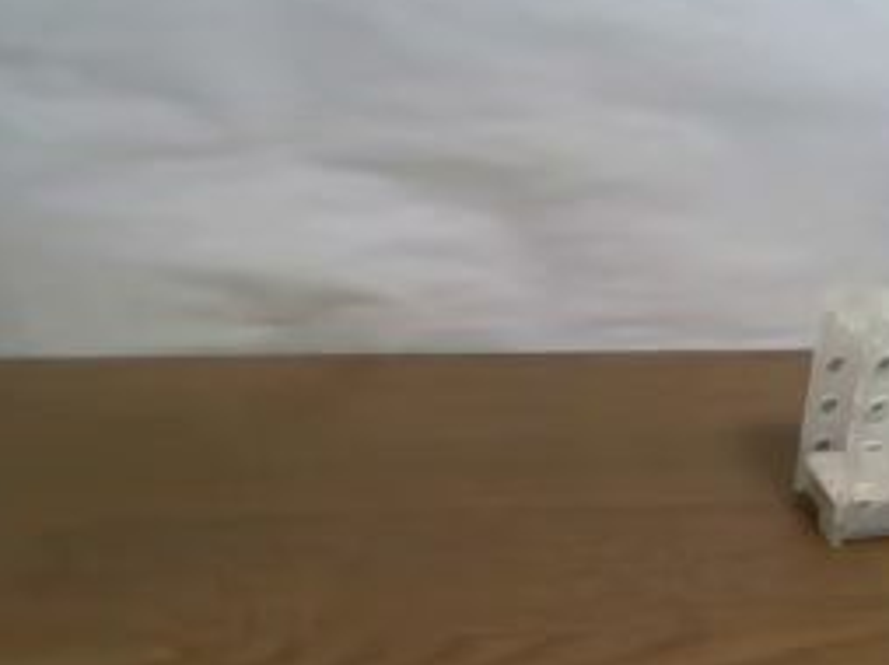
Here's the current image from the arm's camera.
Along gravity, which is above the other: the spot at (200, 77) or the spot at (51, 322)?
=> the spot at (200, 77)
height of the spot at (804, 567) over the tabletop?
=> 0 mm
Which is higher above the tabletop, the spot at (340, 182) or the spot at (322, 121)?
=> the spot at (322, 121)
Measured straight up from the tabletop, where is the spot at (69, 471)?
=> 0 mm
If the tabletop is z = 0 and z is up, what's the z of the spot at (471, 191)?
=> 90 mm
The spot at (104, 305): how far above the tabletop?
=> 28 mm
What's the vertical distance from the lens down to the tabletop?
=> 251 mm
